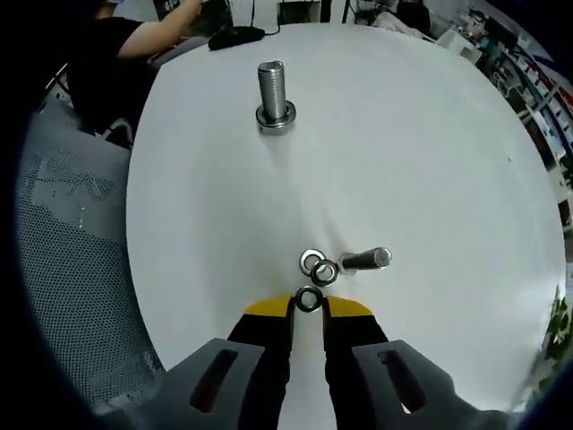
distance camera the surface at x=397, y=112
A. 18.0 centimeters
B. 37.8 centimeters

A

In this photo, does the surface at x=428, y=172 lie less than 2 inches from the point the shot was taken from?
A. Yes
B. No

B

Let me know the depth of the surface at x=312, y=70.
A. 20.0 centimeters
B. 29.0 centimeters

A

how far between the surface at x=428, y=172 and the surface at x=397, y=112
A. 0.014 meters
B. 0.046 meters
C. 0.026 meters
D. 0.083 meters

D

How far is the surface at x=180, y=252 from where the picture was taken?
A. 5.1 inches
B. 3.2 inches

A

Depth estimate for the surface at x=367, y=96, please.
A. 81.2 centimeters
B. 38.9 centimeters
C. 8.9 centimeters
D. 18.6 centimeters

D

